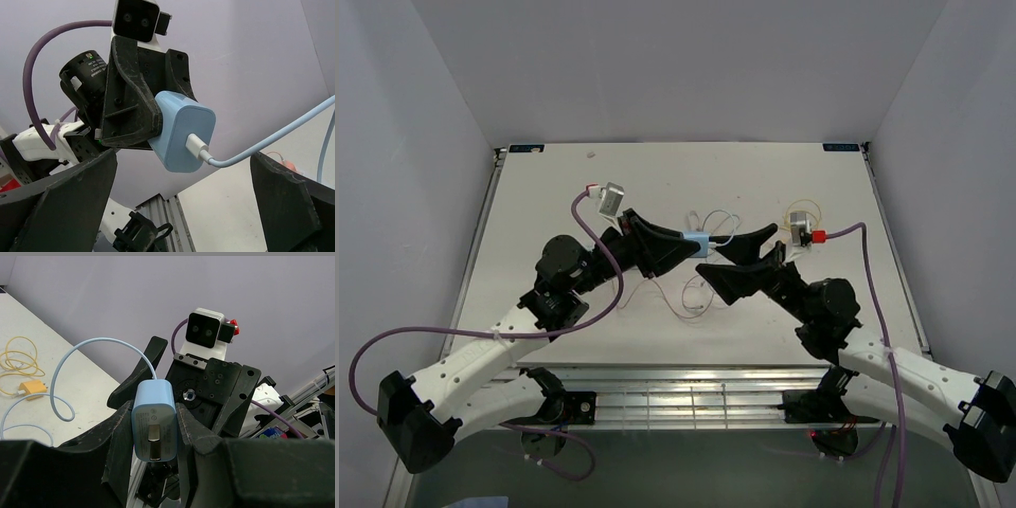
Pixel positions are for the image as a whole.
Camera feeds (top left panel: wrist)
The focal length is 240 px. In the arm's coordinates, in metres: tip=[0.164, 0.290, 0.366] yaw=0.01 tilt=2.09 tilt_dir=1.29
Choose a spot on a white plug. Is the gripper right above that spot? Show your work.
White plug: pixel (198, 145)
Spot straight below the gripper: (182, 157)
Gap right in the image ≈ 0.015 m
Gap up in the image ≈ -0.019 m (as if seen from straight overhead; perspective puts the point's pixel above the landing spot)
Image right, in the arm's axes = (cos(yaw), sin(yaw)) = (cos(0.01), sin(0.01)) = (1.000, 0.010)
Image up, in the arm's axes = (-sin(yaw), cos(yaw)) = (-0.010, 1.000)
Move = gap right × image right + gap up × image up = 0.015 × (1.000, 0.010) + (-0.019) × (-0.010, 1.000) = (0.015, -0.019) m
Target = tip + move = (0.164, 0.290) + (0.015, -0.019) = (0.179, 0.271) m
Distance to move = √(0.015² + (-0.019)²) = 0.024 m
Lined up (within 0.02 m)? 0.024 ≥ 0.02, so no
